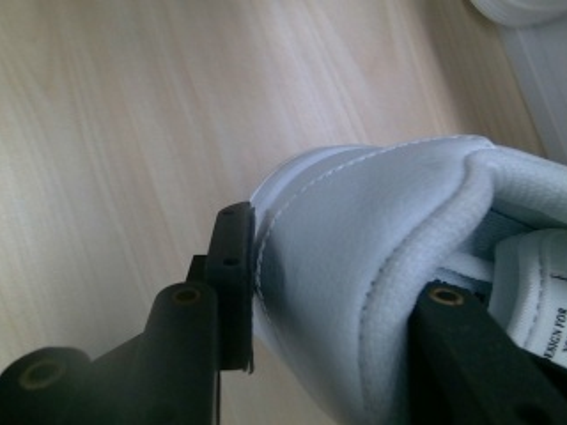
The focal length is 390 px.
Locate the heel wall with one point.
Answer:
(344, 257)

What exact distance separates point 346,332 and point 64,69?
0.675 ft

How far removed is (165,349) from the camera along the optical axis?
0.06 meters

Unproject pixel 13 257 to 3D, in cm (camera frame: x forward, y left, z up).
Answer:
(19.3, 14.3, -2.4)

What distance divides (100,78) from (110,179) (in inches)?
2.18

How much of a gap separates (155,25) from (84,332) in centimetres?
17.0

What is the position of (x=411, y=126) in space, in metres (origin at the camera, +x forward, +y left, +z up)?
(0.219, -0.071, 0.048)

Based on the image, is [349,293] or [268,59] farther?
[268,59]

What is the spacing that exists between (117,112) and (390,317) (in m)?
0.18

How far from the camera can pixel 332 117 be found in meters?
0.21

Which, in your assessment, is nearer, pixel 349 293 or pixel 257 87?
pixel 349 293

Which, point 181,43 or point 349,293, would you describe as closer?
point 349,293

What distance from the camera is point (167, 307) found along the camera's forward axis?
0.227 ft

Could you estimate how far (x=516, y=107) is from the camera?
0.23m

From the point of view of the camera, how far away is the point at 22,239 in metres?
0.19

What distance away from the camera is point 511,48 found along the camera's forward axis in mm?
226

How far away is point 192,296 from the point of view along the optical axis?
74 millimetres

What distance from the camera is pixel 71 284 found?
19.5 centimetres
